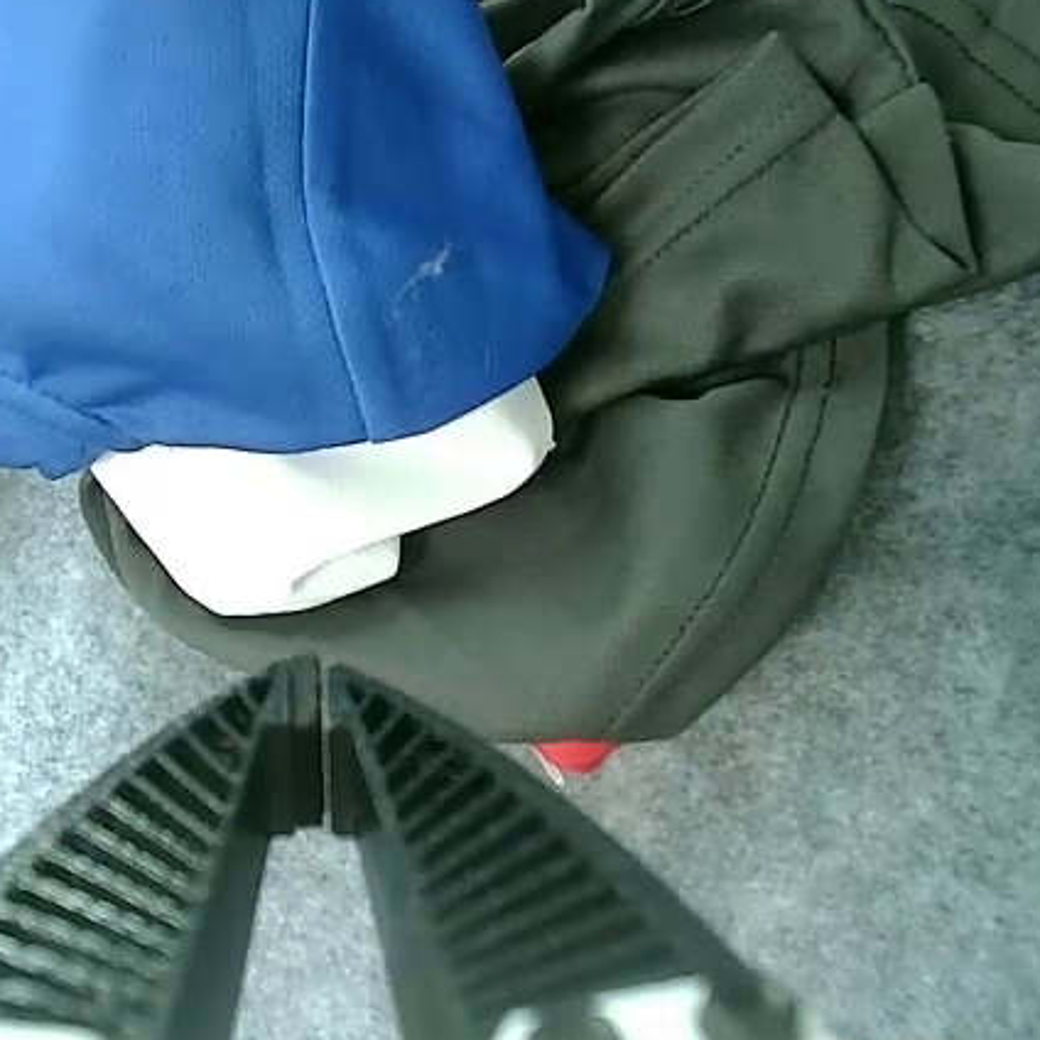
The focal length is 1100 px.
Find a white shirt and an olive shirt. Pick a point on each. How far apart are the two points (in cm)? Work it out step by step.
White shirt: at (325, 499), depth ≈ 21.8 cm
Olive shirt: at (705, 474), depth ≈ 21.1 cm
Difference in the image plane ≈ 7.3 cm
Depth difference = 21.8 - 21.1 = 0.7 cm
Total distance = √(difference in the image plane² + depth difference²) = √(7.3² + 0.7²) = 7.3 cm
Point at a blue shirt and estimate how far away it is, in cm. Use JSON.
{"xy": [163, 182], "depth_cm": 18.0}
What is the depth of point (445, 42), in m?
0.19
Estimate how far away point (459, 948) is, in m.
0.09
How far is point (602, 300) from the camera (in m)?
0.22
